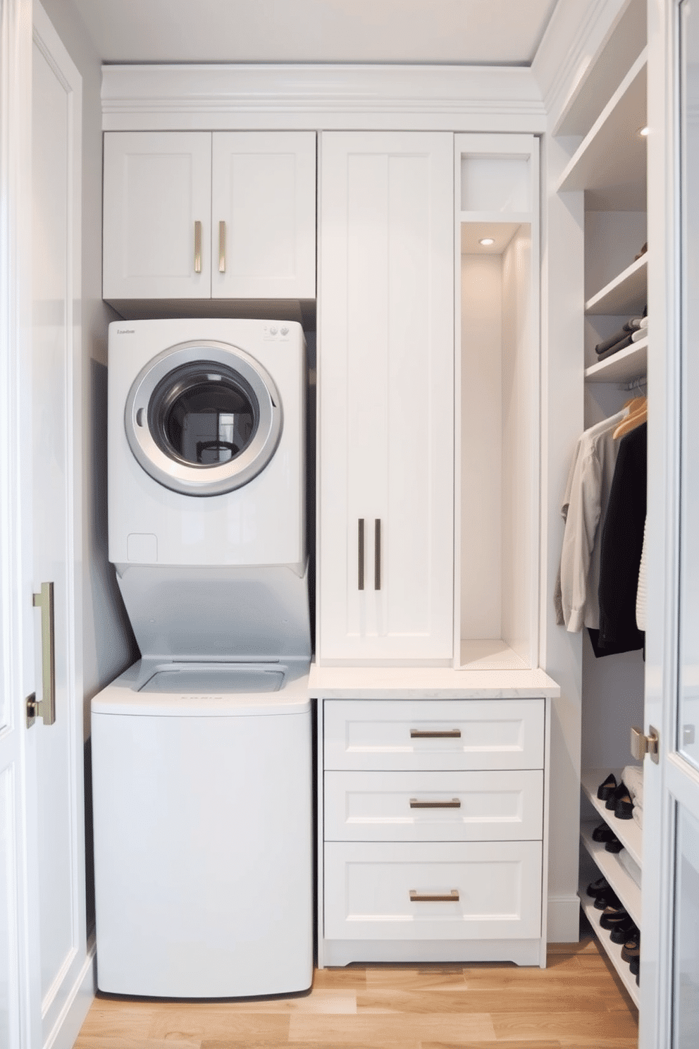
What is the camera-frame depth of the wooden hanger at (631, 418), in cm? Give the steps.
Edge pixels: (638, 397), (621, 438)
Real span parallel to the image plane: about 11.8 cm
Span in the image = sqrt((638 - 621)^2 + (438 - 397)^2) = 44 px
Focal length: about 710 px
Distance from the camera = focal length * real span / span in the image = 710 * 11.8 / 44 = 190.4 cm
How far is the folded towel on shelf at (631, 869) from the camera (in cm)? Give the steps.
Edge pixels: (618, 852), (640, 882)
Real span parallel to the image plane: about 10.3 cm
Span in the image = sqrt((640 - 618)^2 + (882 - 852)^2) = 37 px
Distance from the camera = focal length * real span / span in the image = 710 * 10.3 / 37 = 197.6 cm
